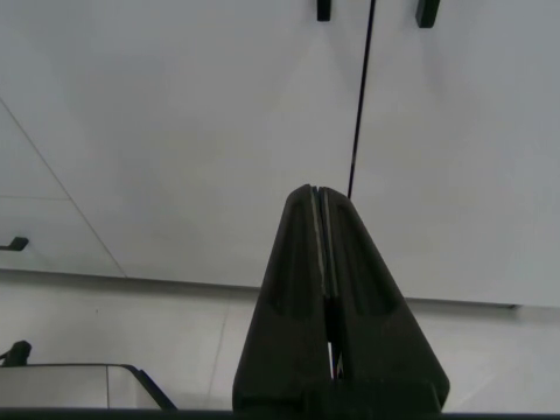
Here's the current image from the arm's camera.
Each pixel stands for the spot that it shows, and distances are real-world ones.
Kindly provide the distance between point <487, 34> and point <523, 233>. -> About 36.8 centimetres.
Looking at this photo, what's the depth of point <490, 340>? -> About 70.4 centimetres.
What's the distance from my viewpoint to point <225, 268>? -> About 74.0 centimetres.
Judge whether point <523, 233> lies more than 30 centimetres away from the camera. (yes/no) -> Yes.
